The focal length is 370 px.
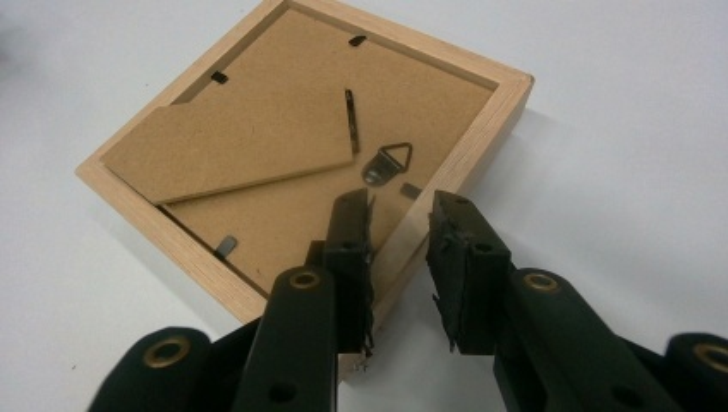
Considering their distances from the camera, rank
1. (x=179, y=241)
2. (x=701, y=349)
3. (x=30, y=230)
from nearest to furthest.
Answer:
(x=701, y=349) < (x=179, y=241) < (x=30, y=230)

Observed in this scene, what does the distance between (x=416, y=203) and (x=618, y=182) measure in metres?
0.084

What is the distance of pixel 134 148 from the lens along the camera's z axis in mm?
132

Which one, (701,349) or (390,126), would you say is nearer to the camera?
(701,349)

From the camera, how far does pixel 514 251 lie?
13.2cm

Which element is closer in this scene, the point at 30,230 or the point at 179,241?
the point at 179,241

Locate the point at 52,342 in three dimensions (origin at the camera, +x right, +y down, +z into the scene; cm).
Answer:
(-11.8, 5.2, 14.0)

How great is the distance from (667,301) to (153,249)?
0.613 feet

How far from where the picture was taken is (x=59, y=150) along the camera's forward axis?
0.605 ft

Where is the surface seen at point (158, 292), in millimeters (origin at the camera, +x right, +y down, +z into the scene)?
(-79, 34, 143)

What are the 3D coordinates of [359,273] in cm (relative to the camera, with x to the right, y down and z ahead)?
(-0.1, 1.3, 7.4)

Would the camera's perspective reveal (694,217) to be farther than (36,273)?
No

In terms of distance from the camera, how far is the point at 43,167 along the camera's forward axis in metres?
0.181

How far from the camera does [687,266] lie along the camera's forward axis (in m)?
0.123

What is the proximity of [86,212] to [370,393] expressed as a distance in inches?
5.74

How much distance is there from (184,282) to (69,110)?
0.425 ft

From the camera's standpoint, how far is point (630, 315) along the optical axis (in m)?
0.119

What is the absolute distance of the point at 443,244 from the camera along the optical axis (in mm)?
84

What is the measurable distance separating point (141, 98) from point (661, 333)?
24.2 cm

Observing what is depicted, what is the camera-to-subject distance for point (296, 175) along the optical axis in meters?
0.124

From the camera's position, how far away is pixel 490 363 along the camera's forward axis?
11.8 centimetres

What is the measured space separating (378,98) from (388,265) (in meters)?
0.064

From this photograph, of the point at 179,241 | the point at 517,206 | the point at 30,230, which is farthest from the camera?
the point at 30,230
